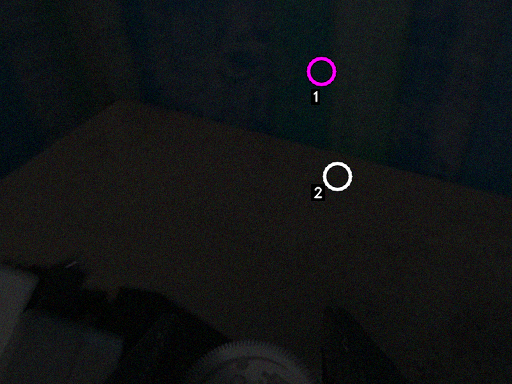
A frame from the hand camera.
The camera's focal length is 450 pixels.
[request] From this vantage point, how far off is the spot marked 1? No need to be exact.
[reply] 632 millimeters
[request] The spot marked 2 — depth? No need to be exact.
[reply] 633 millimeters
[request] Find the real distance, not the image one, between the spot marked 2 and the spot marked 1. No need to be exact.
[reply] 150 millimeters
